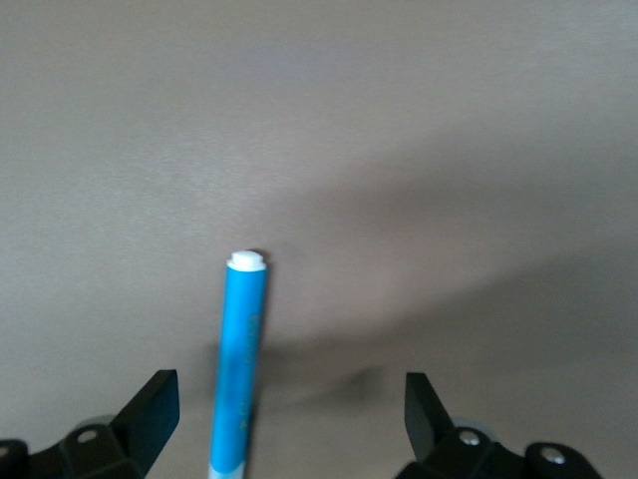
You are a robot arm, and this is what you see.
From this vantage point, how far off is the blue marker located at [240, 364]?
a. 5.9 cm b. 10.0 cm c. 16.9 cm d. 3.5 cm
c
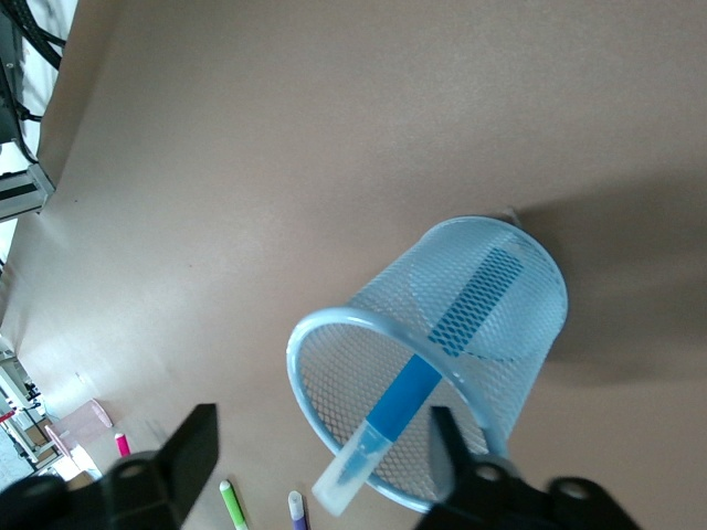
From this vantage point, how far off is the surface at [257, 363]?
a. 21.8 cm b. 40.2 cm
b
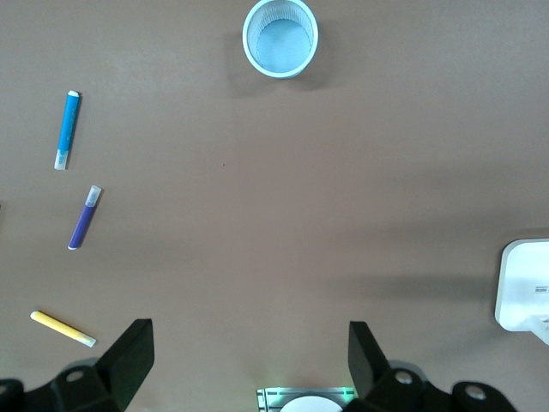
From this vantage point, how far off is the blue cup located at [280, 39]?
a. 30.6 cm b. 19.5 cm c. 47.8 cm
c
